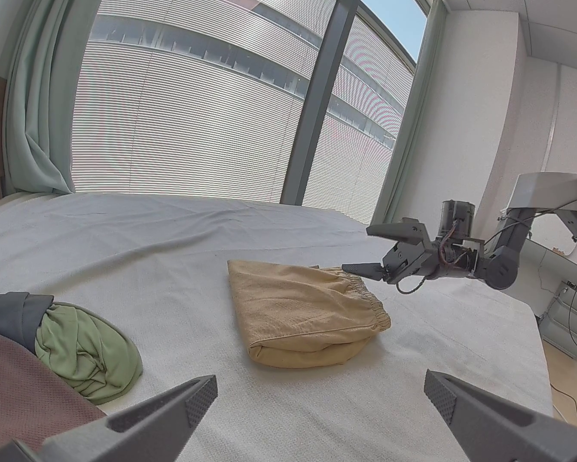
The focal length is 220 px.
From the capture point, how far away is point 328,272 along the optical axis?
41.7 centimetres

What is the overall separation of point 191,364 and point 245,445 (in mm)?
112

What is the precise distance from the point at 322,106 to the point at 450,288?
50.96 inches

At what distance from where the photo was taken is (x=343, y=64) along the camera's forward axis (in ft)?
4.550

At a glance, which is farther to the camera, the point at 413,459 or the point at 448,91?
the point at 448,91

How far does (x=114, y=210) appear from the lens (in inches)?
25.80

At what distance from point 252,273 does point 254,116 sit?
1176mm

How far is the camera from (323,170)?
1.603 m

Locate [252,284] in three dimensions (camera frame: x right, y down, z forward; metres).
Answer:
(-0.057, 0.081, 0.337)

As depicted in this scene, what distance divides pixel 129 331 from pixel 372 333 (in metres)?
0.340

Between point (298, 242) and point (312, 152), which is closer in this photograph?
point (298, 242)

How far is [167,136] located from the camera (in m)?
1.019

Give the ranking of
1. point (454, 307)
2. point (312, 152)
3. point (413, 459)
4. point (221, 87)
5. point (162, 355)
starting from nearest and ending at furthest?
point (413, 459) < point (162, 355) < point (454, 307) < point (221, 87) < point (312, 152)

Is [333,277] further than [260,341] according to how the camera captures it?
Yes

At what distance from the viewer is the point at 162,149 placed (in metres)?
1.021

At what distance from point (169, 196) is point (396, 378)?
3.615 ft

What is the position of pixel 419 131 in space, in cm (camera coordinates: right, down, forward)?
(117.3, -96.3, 179.9)

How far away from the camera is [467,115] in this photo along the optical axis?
149.6 centimetres

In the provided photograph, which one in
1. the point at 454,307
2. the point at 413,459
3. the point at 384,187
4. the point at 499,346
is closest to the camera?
the point at 413,459

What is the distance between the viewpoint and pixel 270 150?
140.7cm

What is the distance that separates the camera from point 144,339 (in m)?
0.238

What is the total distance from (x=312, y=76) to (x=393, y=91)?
2.723ft

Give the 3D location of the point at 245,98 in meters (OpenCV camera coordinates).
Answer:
(-0.252, -0.753, 1.195)
